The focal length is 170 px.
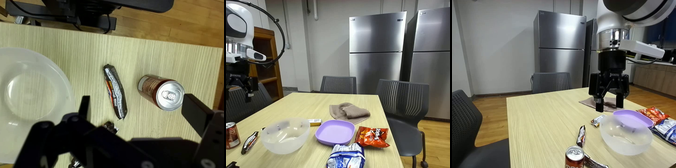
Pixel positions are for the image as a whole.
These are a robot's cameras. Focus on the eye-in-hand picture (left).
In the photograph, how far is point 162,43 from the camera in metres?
0.393

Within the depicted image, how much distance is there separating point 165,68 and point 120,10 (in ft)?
2.553

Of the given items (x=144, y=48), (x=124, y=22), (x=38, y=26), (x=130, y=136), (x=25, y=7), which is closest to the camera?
(x=38, y=26)

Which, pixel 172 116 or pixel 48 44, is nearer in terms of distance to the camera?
pixel 48 44

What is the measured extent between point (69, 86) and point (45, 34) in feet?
0.418

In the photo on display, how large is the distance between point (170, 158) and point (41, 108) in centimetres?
34.2

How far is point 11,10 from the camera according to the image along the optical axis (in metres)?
0.892

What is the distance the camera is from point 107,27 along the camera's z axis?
38.99 inches

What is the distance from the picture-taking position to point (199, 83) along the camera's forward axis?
16.62 inches

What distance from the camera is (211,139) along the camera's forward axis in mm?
85

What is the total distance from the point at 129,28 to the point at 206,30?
1.732 ft

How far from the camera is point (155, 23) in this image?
3.624 ft

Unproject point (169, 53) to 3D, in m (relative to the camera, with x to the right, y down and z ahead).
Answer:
(0.132, -0.070, 0.399)

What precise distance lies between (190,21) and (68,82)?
43.25 inches

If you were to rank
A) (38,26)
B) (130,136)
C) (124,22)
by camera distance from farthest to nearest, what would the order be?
(124,22), (130,136), (38,26)

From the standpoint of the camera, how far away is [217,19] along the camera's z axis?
1.170m

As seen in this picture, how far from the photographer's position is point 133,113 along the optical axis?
0.408 m

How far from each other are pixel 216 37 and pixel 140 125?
1093 mm

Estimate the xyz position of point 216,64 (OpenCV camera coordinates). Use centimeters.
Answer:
(25.0, -4.8, 42.1)

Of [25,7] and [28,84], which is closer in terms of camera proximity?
[28,84]

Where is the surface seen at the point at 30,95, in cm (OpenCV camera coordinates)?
(-17.6, 2.5, 36.2)

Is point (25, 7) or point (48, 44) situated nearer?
point (48, 44)

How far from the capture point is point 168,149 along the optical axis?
3.44 inches
